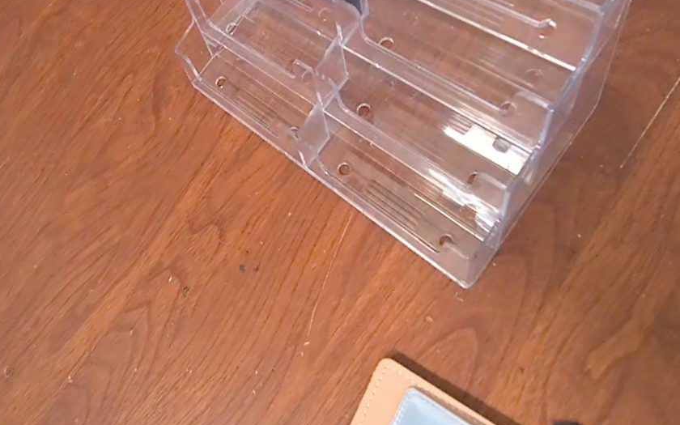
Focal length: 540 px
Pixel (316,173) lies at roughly 0.29 m from the camera.
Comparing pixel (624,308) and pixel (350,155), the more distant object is pixel (350,155).
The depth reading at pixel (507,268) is 0.25 m.
